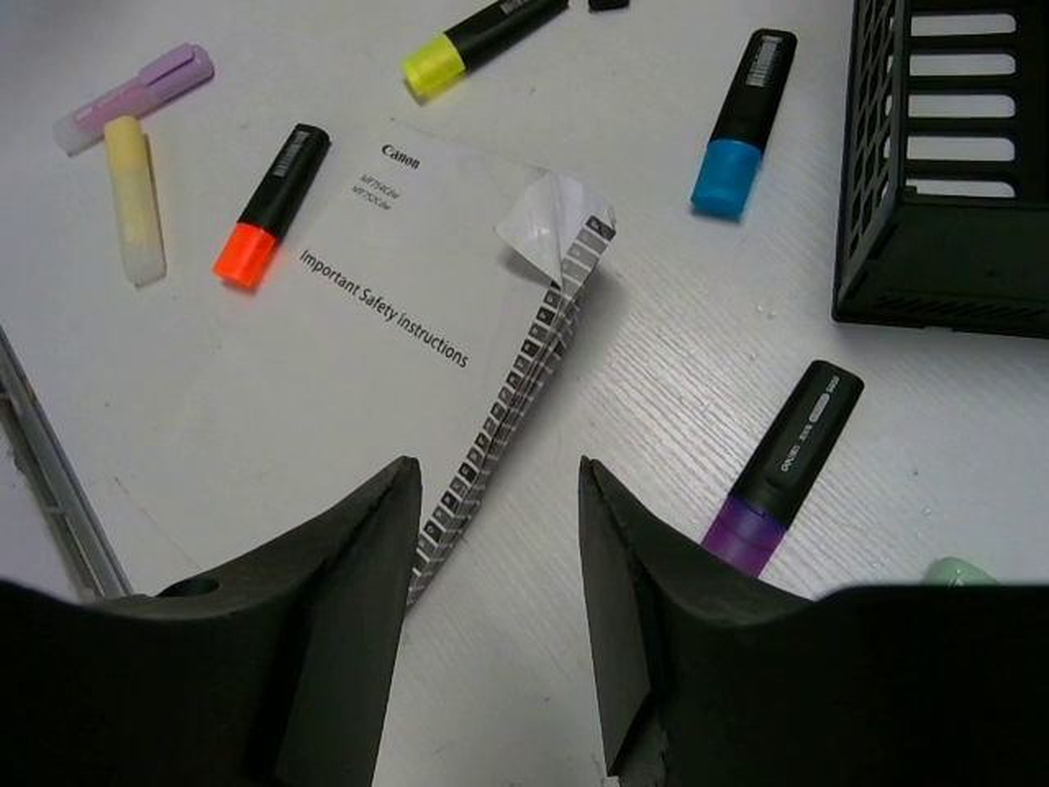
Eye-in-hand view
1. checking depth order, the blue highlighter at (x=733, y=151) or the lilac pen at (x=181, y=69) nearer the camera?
blue highlighter
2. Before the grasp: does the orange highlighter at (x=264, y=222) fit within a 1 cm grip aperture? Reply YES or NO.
NO
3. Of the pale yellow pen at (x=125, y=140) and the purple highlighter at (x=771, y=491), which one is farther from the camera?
pale yellow pen
